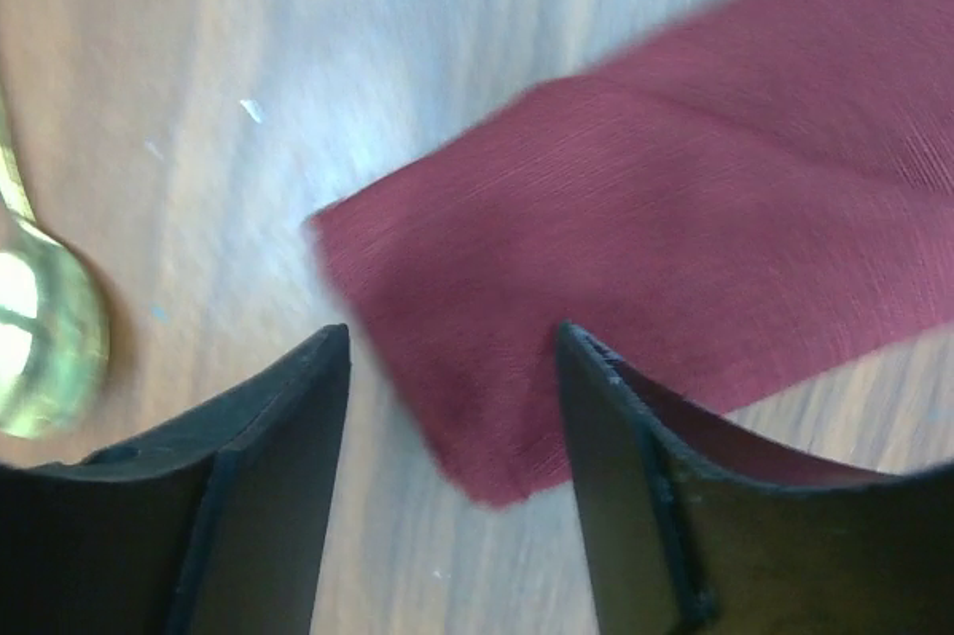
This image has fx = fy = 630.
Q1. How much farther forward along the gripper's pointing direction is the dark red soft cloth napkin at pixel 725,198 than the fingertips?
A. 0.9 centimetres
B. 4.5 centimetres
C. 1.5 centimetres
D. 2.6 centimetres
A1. D. 2.6 centimetres

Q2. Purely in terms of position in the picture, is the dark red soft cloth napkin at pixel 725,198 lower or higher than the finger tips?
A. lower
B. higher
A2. B. higher

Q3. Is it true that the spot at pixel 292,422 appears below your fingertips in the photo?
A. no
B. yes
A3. B. yes

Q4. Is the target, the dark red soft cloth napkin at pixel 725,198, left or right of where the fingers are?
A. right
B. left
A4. A. right

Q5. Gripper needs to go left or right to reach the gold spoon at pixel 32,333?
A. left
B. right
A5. A. left

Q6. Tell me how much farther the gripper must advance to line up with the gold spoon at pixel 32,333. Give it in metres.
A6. 0.010 metres

